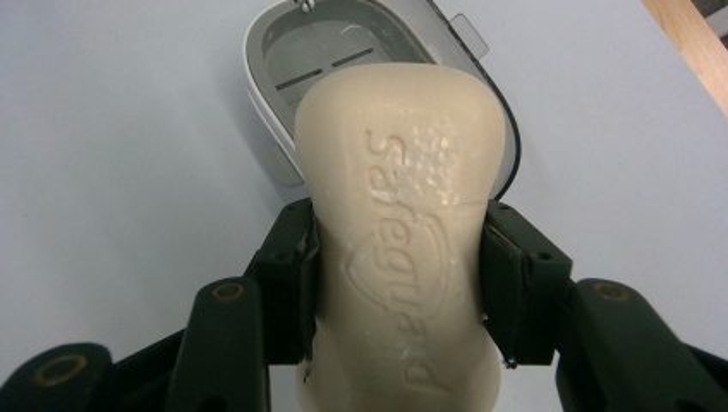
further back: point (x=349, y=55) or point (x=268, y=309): Point (x=349, y=55).
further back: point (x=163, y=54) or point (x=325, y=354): Point (x=163, y=54).
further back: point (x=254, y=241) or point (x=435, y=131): Point (x=254, y=241).
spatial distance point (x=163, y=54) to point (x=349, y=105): 0.170 m.
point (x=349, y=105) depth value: 0.081 m.
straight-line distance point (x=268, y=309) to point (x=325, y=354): 0.022 m.
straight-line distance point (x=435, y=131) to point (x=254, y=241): 0.135 m.
